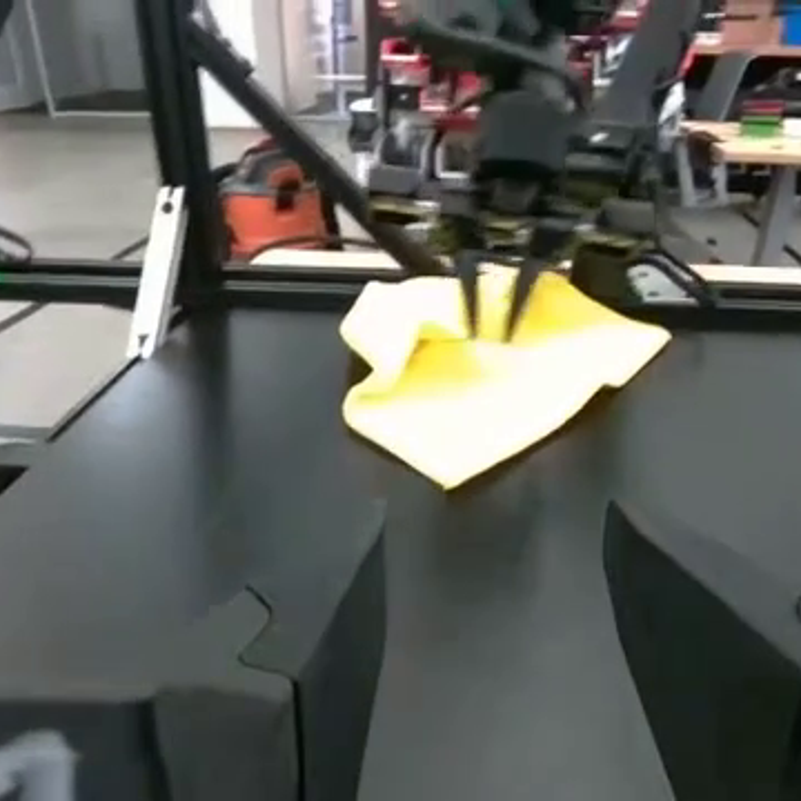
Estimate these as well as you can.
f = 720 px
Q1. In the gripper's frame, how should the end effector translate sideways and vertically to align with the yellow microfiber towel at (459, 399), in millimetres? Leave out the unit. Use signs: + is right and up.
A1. [10, -110]

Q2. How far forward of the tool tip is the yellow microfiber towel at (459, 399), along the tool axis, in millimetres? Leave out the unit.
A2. 359

